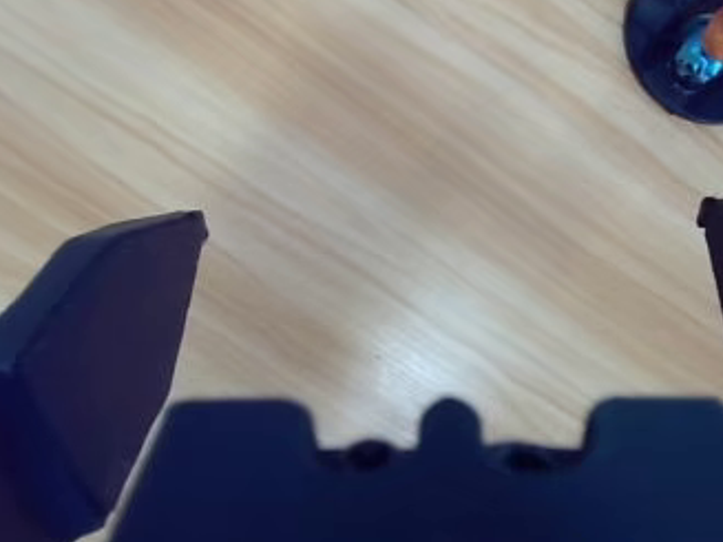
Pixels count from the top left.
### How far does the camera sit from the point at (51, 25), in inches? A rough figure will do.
Approximately 15 in.

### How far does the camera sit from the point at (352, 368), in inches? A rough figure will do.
Approximately 15 in.

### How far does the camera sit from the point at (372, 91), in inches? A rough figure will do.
Approximately 15 in.

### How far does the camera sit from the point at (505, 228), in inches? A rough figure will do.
Approximately 15 in.

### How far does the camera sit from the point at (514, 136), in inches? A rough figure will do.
Approximately 15 in.

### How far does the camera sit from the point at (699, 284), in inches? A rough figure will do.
Approximately 15 in.

